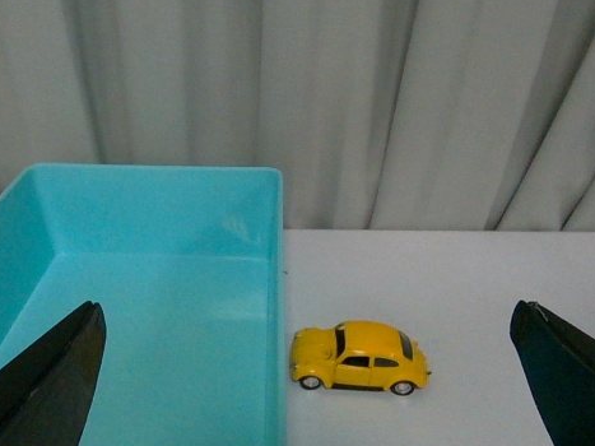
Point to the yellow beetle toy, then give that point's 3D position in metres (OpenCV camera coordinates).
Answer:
(361, 356), at (0.046, 0.098, 0.388)

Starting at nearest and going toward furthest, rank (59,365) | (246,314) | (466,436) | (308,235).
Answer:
(59,365)
(466,436)
(246,314)
(308,235)

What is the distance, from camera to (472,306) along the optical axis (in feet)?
1.641

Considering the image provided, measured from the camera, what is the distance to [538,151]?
54.9 cm

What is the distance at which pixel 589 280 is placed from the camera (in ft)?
1.783

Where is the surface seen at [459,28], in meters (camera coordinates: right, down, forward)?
(0.139, -0.168, 0.441)

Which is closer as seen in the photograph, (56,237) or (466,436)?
(466,436)

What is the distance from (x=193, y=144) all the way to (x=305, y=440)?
29.3cm

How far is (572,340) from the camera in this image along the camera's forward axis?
0.296ft

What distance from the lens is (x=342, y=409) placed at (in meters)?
0.391

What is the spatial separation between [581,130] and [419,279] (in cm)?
21.7

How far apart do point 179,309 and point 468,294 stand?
27.9cm

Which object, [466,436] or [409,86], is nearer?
[466,436]

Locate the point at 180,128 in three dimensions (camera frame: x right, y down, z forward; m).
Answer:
(-0.116, -0.094, 0.491)

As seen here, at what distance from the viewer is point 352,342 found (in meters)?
0.392

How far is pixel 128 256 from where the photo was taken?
0.519 m

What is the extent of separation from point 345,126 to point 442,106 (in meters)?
0.093

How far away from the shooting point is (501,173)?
549 millimetres

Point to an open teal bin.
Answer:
[153, 212]
